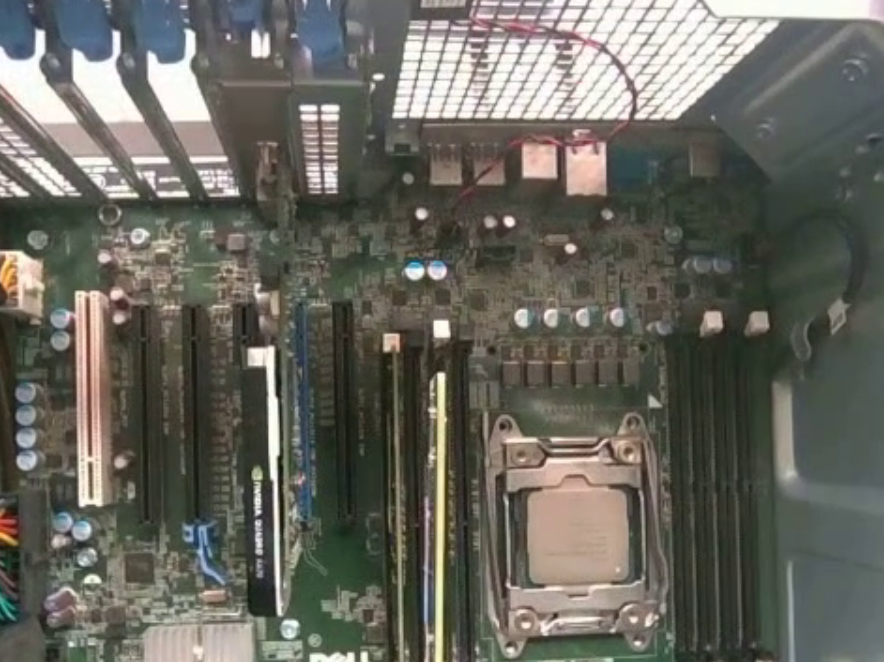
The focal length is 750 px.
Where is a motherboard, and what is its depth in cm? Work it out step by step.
Location: (340, 447)
Opposite edges: (53, 519), (767, 477)
Apparent size = sqrt((767 - 53)^2 + (519 - 477)^2) = 715 px
True size: about 30.1 cm
Distance from the camera = focal length * true size / apparent size = 750 * 30.1 / 715 = 31.6 cm
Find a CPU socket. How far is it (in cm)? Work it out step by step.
Location: (579, 565)
Opposite edges: (568, 437), (579, 634)
Apparent size = sqrt((579 - 568)^2 + (634 - 437)^2) = 197 px
True size: about 8.3 cm
Distance from the camera = focal length * true size / apparent size = 750 * 8.3 / 197 = 31.6 cm
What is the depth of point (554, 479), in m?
0.31
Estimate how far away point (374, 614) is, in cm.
31.2
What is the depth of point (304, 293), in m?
0.31
